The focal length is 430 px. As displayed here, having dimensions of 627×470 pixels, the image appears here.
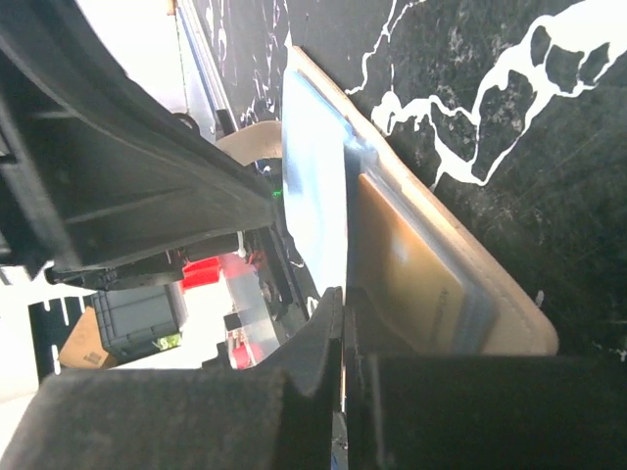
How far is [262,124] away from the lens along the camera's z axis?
0.742 ft

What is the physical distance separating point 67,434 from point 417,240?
9.7cm

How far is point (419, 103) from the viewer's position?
0.367 ft

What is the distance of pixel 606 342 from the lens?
2.93 inches

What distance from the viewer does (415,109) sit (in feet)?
0.375

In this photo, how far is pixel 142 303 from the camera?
7.142 ft

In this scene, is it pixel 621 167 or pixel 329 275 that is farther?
pixel 329 275

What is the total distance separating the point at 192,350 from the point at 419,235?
2.192 m

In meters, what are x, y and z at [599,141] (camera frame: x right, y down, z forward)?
(0.048, -0.016, 0.067)

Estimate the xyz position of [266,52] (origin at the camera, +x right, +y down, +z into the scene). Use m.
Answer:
(-0.024, -0.097, 0.229)

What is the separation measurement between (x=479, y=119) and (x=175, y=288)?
226.2 cm

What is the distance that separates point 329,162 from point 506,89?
0.307 feet

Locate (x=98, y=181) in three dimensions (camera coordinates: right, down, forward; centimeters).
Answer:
(-8.1, -2.0, 16.9)

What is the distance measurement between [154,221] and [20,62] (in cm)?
7.1

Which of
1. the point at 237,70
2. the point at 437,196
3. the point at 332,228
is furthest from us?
the point at 237,70

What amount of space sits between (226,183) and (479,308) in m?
0.117

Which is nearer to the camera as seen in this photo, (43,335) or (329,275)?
(329,275)

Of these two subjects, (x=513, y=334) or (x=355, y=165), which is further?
(x=355, y=165)

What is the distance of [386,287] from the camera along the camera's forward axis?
146 millimetres

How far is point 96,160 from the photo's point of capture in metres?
0.165

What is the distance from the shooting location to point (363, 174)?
0.466 feet

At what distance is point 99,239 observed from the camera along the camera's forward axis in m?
0.179

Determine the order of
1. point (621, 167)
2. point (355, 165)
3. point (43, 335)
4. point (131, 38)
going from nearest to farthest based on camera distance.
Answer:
point (621, 167) → point (355, 165) → point (131, 38) → point (43, 335)
